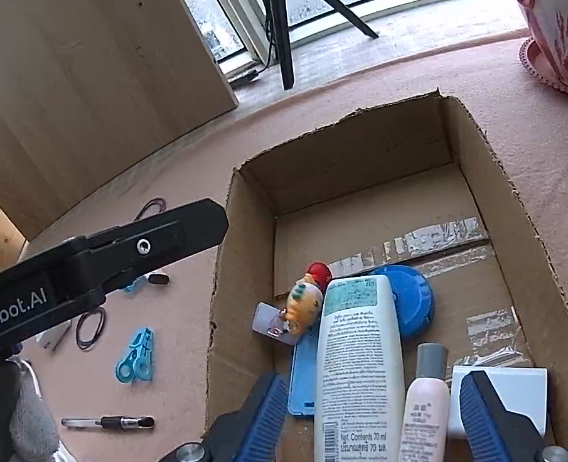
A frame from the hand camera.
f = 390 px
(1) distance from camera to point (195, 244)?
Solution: ~0.148 metres
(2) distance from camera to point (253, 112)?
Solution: ~0.489 metres
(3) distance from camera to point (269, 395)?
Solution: ~0.098 metres
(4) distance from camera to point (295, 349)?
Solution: ~0.232 metres
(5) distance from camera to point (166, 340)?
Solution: ~0.313 metres
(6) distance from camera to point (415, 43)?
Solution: ~0.432 metres
